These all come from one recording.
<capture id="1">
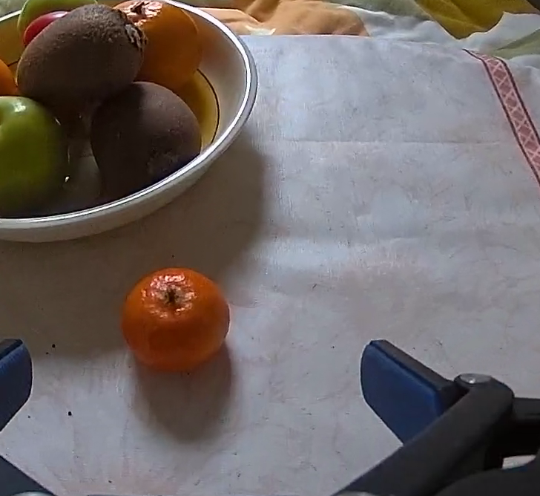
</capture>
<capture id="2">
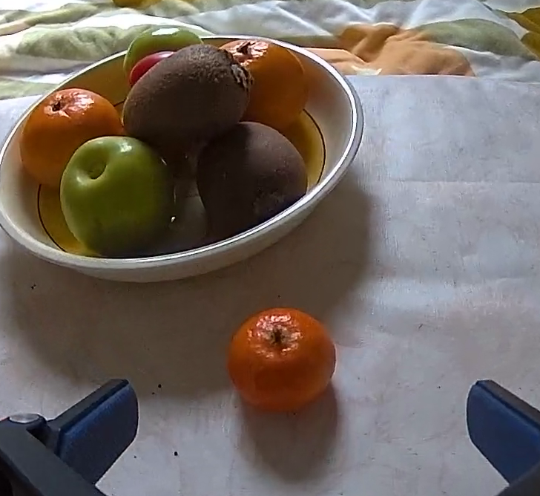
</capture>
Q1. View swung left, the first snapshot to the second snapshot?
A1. Yes

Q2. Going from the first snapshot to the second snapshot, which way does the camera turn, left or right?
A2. Left

